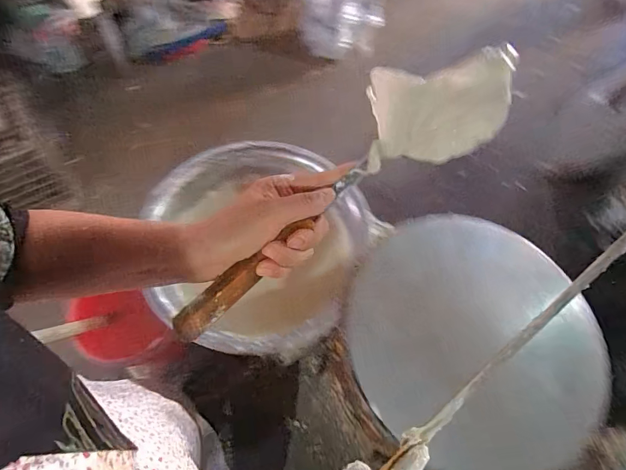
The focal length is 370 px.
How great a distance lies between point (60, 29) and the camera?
1897 millimetres

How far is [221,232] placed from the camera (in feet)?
1.01

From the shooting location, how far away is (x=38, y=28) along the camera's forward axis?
1906 millimetres

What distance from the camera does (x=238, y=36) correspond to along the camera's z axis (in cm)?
214.4

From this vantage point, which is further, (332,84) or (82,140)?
(332,84)

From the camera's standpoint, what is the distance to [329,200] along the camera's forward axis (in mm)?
335

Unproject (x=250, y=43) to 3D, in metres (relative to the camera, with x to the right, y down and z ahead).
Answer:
(-0.357, -1.097, 2.136)

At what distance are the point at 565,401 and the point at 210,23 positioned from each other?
232.9cm

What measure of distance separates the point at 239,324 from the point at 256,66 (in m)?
1.78

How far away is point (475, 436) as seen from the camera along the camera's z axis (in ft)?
1.63

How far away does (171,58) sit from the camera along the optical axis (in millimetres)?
2080

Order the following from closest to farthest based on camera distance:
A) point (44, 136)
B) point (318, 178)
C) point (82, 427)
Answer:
point (82, 427)
point (318, 178)
point (44, 136)

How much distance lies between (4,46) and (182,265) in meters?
2.40

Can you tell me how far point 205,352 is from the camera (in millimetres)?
1252

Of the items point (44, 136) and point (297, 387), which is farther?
point (44, 136)

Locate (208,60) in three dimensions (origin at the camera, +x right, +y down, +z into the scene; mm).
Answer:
(-592, -987, 2115)

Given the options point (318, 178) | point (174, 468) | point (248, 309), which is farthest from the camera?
point (248, 309)

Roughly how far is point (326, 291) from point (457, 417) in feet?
1.29

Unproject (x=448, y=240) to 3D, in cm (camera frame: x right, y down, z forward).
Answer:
(23.3, 1.0, 63.6)

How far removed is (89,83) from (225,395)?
1.84 m

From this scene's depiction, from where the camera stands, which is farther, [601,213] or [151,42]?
[151,42]

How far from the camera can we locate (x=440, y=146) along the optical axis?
373 millimetres

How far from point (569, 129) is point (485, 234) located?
1.59 meters
